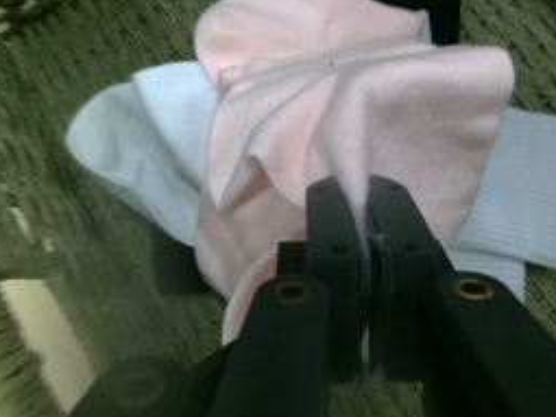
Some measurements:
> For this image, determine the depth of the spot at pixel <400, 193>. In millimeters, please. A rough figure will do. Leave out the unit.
105
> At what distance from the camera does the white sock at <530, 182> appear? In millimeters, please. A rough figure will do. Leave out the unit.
203
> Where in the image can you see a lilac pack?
Lilac pack not visible.
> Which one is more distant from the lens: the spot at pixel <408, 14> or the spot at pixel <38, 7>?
spot at pixel <38, 7>
